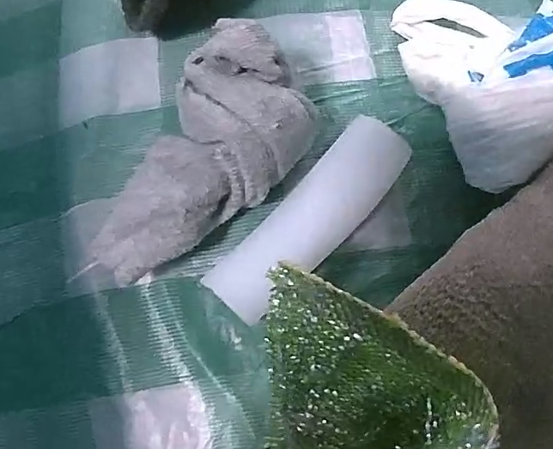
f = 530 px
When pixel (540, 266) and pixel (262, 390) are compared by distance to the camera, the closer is pixel (540, 266).
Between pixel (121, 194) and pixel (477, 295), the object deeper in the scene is pixel (121, 194).
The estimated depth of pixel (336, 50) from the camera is 17.2 cm.
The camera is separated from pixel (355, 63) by 17.1 cm.
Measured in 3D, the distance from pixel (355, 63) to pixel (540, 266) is 9.3 cm.
